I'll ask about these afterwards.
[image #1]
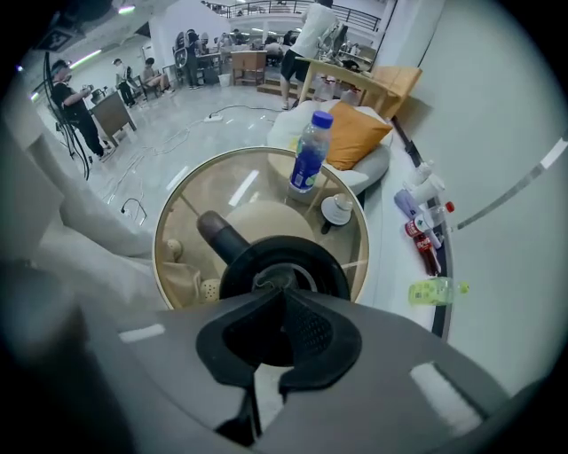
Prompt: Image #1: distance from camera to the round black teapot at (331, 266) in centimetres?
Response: 10.0

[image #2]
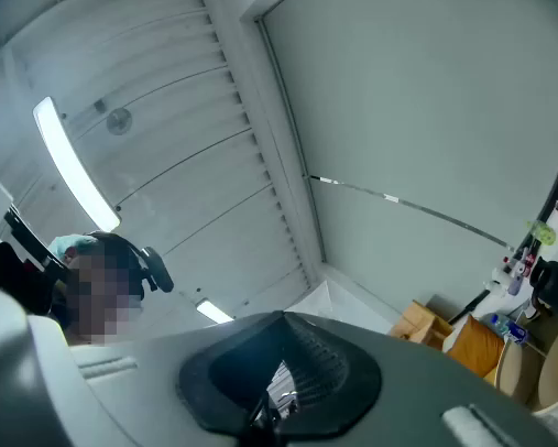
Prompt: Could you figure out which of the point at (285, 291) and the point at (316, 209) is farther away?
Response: point at (285, 291)

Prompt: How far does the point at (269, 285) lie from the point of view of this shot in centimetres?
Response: 276.9

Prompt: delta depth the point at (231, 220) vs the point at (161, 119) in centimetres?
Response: 76.3

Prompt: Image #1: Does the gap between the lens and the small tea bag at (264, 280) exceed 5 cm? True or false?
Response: true

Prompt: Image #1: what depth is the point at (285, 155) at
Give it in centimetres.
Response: 45.6

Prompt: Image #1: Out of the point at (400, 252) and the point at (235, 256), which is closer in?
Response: point at (235, 256)

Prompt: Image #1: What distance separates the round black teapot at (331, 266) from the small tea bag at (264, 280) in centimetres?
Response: 6.1

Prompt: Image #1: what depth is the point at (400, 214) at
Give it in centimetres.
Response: 46.8

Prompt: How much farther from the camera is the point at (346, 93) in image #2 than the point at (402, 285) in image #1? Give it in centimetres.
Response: 63.1

